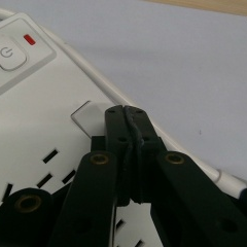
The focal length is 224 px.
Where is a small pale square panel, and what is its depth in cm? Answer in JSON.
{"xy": [88, 116], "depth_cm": 11.1}
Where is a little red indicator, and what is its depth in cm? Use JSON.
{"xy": [29, 39], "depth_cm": 11.4}
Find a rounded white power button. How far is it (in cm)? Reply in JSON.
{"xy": [7, 53], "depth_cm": 10.8}
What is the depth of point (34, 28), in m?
0.118
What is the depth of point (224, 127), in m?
0.161
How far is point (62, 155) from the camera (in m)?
0.103
